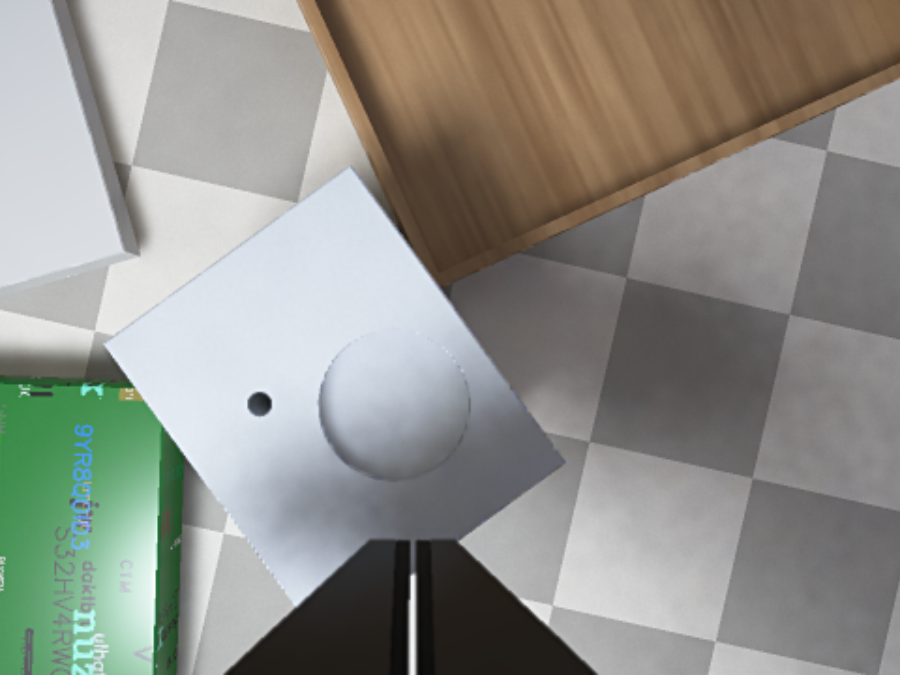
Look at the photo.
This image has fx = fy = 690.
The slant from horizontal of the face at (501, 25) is 0°.
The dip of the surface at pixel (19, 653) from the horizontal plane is 0°.
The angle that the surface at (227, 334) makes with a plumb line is 90°.
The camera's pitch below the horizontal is 86°.
